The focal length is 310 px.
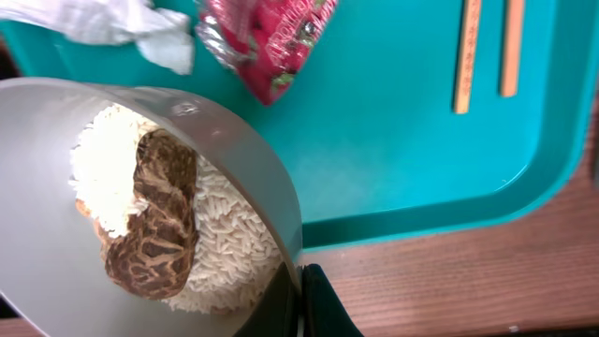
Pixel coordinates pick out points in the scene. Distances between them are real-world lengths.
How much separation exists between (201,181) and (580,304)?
0.312 m

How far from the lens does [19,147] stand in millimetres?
100

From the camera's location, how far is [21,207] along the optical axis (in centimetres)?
10.9

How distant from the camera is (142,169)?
99 millimetres

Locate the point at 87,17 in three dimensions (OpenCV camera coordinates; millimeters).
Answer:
(-93, -67, 132)

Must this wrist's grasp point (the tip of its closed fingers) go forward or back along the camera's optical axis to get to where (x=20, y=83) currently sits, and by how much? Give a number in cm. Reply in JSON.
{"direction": "back", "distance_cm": 1.9}

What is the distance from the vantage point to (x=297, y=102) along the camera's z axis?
0.182 metres

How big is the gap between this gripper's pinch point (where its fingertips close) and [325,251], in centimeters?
14.3

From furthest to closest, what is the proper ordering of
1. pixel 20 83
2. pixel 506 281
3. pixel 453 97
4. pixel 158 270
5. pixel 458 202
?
1. pixel 506 281
2. pixel 458 202
3. pixel 453 97
4. pixel 158 270
5. pixel 20 83

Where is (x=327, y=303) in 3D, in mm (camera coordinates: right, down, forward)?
(6, 30, 67)

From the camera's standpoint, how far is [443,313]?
25.5cm

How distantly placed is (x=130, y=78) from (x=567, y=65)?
24.4cm

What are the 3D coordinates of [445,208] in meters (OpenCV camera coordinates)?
(0.098, 0.026, 0.204)

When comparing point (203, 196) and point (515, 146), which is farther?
point (515, 146)

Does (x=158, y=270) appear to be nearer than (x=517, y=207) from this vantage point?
Yes

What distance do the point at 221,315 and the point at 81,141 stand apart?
90 mm

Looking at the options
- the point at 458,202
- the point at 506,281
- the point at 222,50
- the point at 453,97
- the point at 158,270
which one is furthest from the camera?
the point at 506,281

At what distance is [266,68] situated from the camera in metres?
0.141

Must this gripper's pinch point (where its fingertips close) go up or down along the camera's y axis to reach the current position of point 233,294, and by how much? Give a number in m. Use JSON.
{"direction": "down", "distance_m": 0.019}

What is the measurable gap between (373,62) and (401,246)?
0.448ft

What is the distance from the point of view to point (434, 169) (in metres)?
0.196

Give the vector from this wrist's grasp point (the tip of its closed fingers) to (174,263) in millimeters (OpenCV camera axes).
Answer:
(-45, 1, 15)

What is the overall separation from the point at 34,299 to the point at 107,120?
0.073 m

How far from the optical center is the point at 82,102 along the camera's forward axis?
10.0 cm

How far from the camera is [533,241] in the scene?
0.726 ft

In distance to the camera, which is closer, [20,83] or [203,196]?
[20,83]

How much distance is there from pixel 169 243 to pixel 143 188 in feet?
0.072
